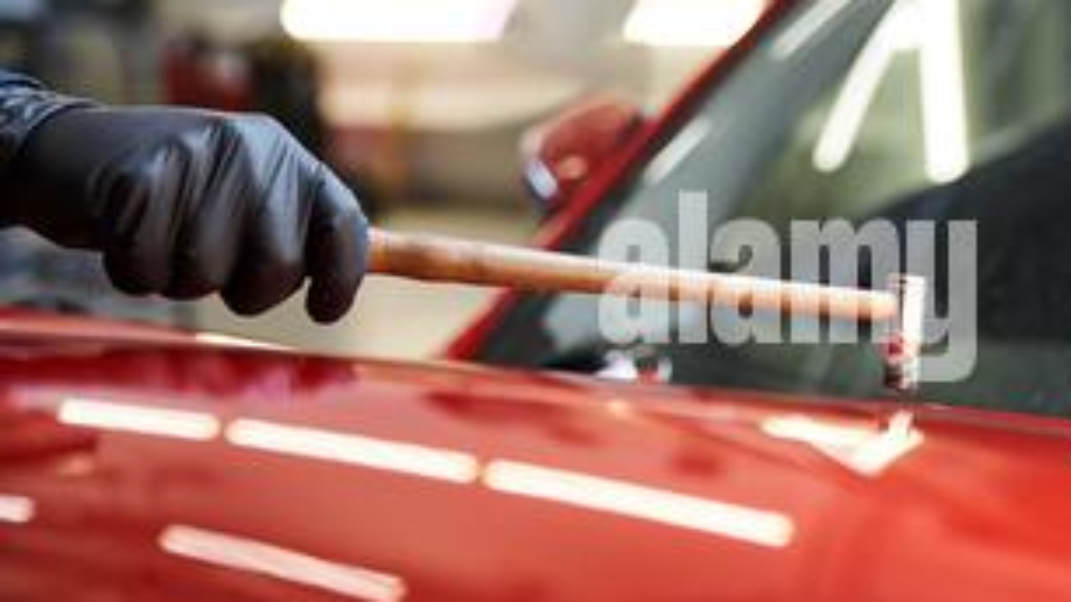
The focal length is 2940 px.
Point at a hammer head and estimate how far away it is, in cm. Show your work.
Position in the image: (904, 334)
Endpoints: (901, 390), (908, 274)
Apparent span = sqrt((908 - 901)^2 + (390 - 274)^2) = 116 px
True span ≈ 5.2 cm
Distance = focal length * true span / apparent span = 2940 * 5.2 / 116 = 131.8 cm
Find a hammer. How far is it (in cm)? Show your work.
Position in the image: (663, 285)
Endpoints: (376, 250), (922, 327)
Apparent span = sqrt((922 - 376)^2 + (327 - 250)^2) = 551 px
True span ≈ 22.0 cm
Distance = focal length * true span / apparent span = 2940 * 22.0 / 551 = 117.4 cm
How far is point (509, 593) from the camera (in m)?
1.026
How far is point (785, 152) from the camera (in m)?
1.524
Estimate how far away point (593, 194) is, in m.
1.500
